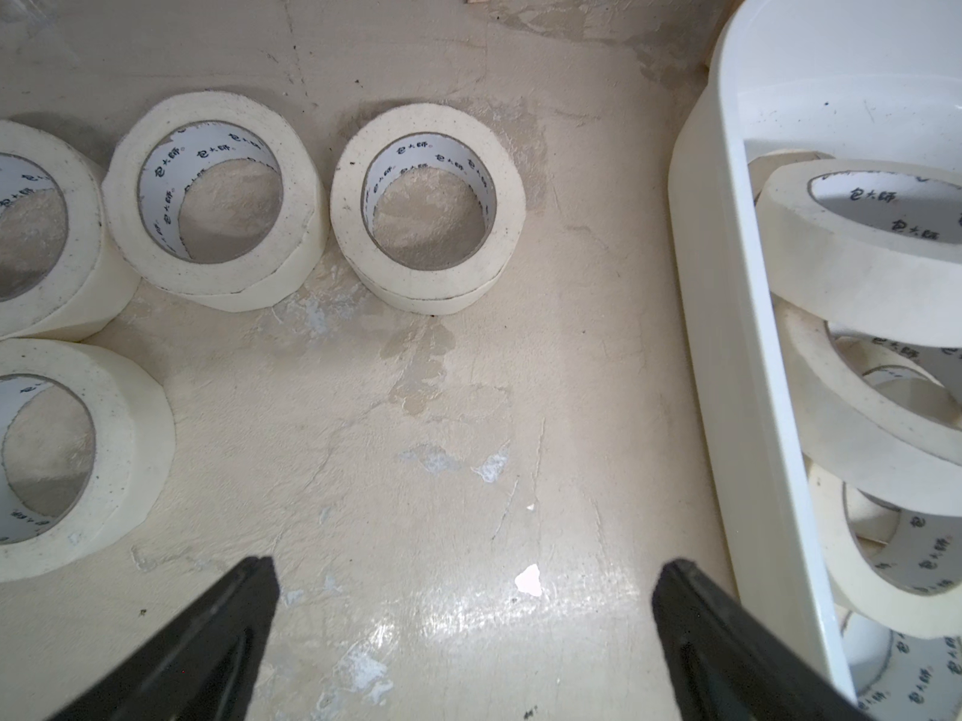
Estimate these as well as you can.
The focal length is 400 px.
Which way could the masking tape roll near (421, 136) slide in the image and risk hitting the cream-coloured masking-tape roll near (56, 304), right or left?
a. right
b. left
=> b
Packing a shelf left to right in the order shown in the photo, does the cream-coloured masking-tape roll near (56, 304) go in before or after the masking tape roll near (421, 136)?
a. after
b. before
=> b
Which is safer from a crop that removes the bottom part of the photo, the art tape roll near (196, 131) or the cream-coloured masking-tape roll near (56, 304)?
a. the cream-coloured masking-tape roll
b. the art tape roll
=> b
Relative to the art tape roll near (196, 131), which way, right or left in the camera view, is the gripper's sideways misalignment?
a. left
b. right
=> b
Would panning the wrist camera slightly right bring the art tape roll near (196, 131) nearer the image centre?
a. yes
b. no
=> b
